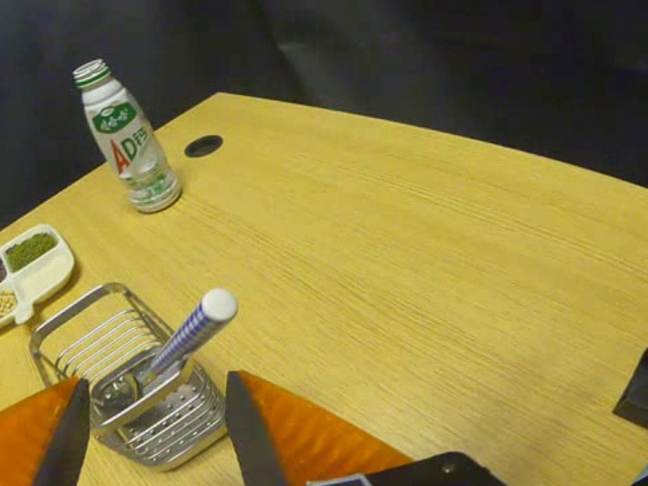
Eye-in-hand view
Let me know the depth of the point at <308, 466>. Say it as you would aloud.

Nine centimetres.

Please report the distance between the lens and the point at <27, 320>. Say it as you would aloud.

Thirty-four centimetres.

Say the depth of the plastic bottle at pixel <127, 138>. Say it as you would aloud.

Thirty-nine centimetres.

Work out how far the wood-grain table at pixel <427, 272> is from the plastic bottle at pixel <127, 138>. Say it as you would aloud.

Thirty-one centimetres.

what depth is the wood-grain table at pixel <427, 272> at
Say it as you would aloud.

Thirty-two centimetres.

Is the three-part tray at pixel <16, 277> nearer to the camera than the point at <138, 38>, or the other way round?

The three-part tray at pixel <16, 277>.

